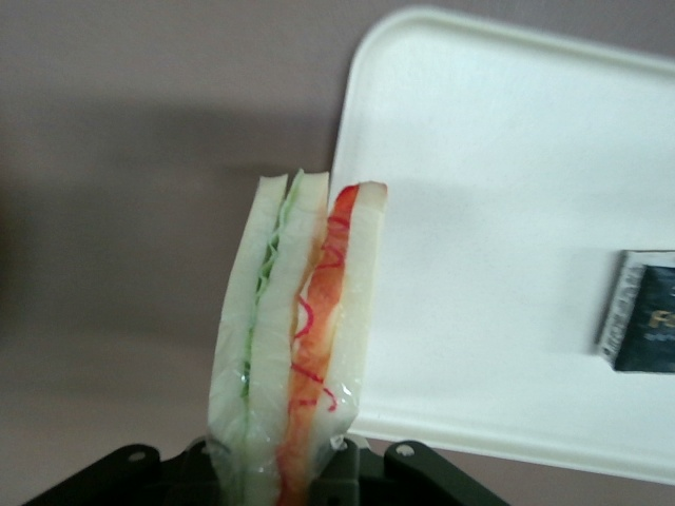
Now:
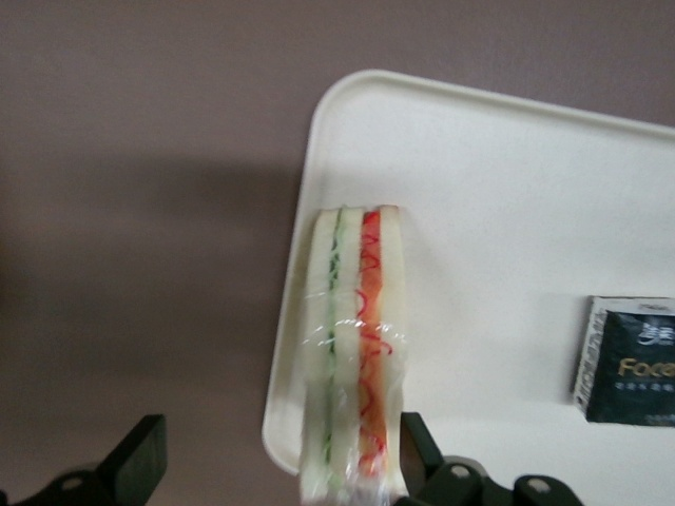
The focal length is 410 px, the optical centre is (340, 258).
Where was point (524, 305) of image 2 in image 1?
[558, 260]
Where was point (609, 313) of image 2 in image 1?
[646, 267]
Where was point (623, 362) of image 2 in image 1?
[655, 314]
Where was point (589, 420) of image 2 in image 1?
[615, 369]
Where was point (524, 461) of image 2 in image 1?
[546, 408]
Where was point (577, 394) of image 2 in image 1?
[603, 345]
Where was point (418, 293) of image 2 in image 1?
[453, 250]
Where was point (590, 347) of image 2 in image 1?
[621, 300]
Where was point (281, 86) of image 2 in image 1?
[313, 28]
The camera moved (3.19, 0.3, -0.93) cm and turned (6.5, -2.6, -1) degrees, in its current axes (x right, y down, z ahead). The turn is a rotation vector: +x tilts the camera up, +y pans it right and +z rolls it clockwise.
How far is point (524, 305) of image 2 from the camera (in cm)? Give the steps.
Same point in image 1: (558, 260)
Lens distortion: small
Without the rotation = (558, 260) rotated by (-6.5, 2.6, 1) degrees = (584, 312)
Shift in x = 584 − 524 = 60 px
Pixels from centre = 584 − 340 = 244 px
Depth = (focal length × move right − pixels from centre × move ahead) / shift = (410 × 3.19 − 244 × (-0.93)) / 60 = (1307.9 − (-226.92)) / 60 = 1534.82 / 60 = 25.6 cm
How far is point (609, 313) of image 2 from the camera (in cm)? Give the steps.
Same point in image 1: (646, 267)
Lens distortion: small
Without the rotation = (646, 267) rotated by (-6.5, 2.6, 1) degrees = (679, 321)
Shift in x = 679 − 609 = 70 px
Pixels from centre = 679 − 340 = 339 px
Depth = (focal length × move right − pixels from centre × move ahead) / shift = (410 × 3.19 − 339 × (-0.93)) / 70 = (1307.9 − (-315.27)) / 70 = 1623.17 / 70 = 23.2 cm
